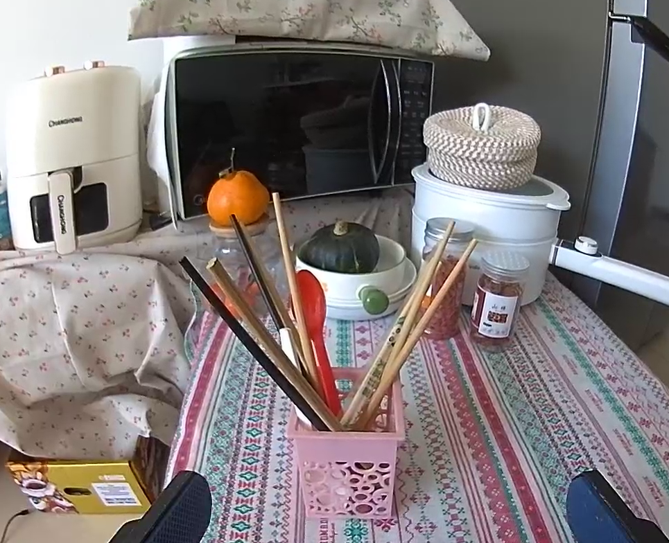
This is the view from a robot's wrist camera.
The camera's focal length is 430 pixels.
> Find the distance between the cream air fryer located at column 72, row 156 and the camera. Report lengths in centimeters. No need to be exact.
54
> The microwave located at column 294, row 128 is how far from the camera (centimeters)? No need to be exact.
66
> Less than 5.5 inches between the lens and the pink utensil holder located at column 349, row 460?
no
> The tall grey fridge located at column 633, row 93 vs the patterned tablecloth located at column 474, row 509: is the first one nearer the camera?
no
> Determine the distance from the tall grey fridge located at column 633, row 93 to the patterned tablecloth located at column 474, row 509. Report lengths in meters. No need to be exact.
0.70
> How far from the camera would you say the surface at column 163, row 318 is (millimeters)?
634
